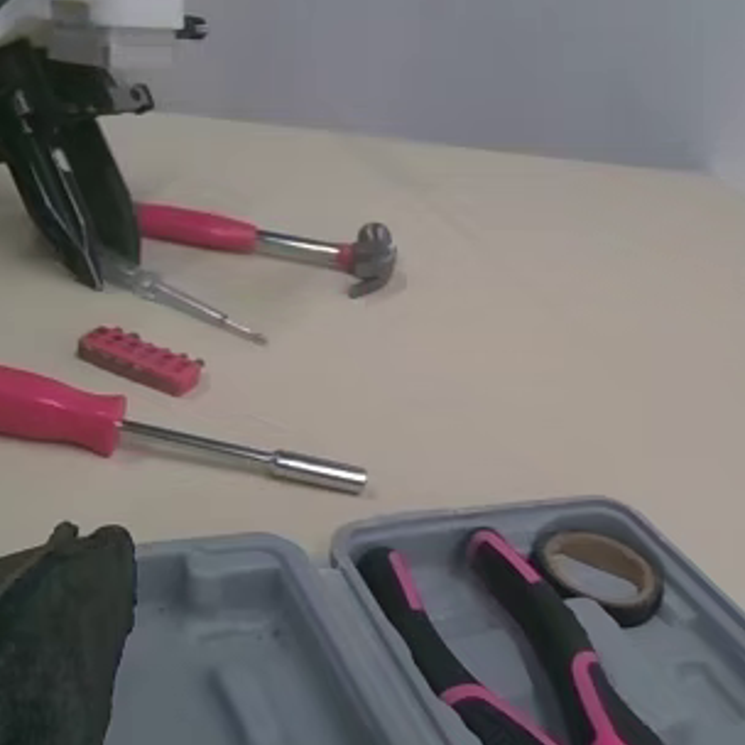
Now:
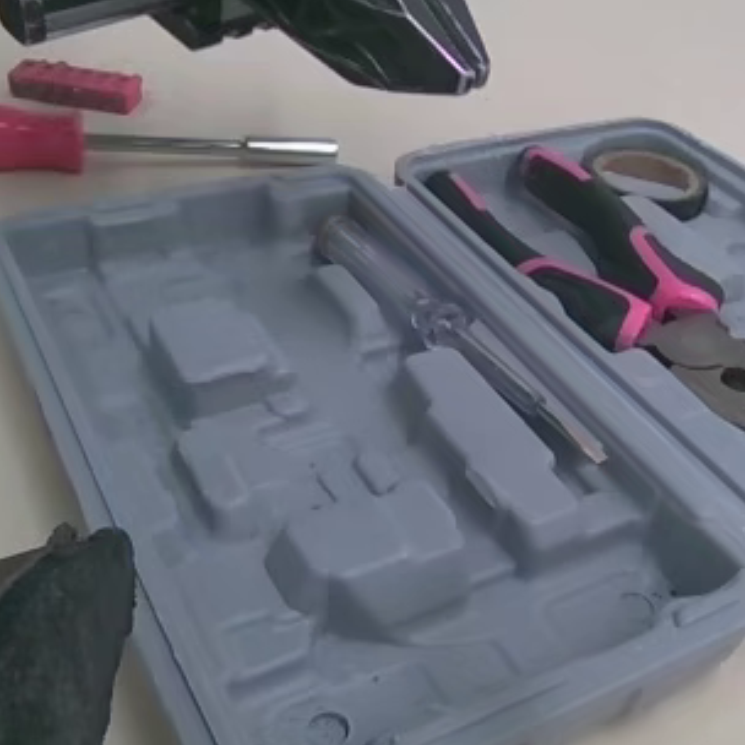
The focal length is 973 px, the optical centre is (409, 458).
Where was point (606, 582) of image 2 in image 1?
out of view
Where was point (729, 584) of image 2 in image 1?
out of view
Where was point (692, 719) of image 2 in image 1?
out of view
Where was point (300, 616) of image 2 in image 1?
out of view
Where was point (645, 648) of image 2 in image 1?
out of view
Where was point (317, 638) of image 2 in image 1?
out of view
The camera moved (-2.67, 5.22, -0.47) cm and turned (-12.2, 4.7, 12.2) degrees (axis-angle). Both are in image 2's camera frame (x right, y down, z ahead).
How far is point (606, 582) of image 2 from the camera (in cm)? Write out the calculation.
Same point in image 1: out of view, so can't triangulate
Estimated depth ≈ 20.2 cm
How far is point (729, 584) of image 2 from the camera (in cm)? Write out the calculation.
Same point in image 1: out of view, so can't triangulate
Estimated depth ≈ 19.2 cm
